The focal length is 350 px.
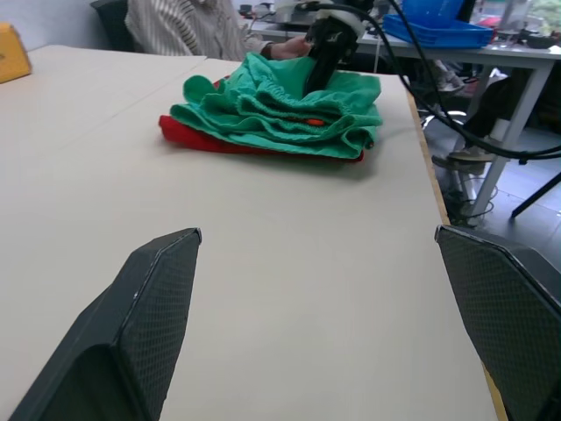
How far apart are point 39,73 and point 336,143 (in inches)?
23.55

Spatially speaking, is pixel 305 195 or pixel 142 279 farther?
pixel 305 195

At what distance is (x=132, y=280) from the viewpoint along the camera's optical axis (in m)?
0.066

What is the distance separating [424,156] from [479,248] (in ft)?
1.059

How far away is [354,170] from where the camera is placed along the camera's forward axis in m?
0.342

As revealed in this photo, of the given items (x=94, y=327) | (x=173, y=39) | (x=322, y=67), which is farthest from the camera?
(x=173, y=39)

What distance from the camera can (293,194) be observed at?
0.994 ft

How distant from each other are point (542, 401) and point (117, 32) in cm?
104.8

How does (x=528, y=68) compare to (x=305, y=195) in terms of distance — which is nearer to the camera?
(x=305, y=195)

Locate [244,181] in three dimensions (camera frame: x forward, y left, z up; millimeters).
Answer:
(320, 33, 27)

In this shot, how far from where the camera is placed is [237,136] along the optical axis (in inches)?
14.07

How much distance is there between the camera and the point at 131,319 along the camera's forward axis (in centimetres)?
5.9

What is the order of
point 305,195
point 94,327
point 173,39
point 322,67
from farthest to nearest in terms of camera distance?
point 173,39, point 322,67, point 305,195, point 94,327

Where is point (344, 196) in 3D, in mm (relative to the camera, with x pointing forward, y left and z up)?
(304, -57, 12)

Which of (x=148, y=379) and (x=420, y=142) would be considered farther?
(x=420, y=142)

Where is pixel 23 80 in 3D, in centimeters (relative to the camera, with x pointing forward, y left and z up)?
(57.9, 43.8, 22.1)

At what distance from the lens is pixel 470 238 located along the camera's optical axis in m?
0.084

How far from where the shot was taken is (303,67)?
429mm

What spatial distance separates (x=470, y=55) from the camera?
0.926 m

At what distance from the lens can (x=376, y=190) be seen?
314 mm

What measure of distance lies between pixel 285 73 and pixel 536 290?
1.362 feet

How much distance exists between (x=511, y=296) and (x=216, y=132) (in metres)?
0.328

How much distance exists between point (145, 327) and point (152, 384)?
0.039ft
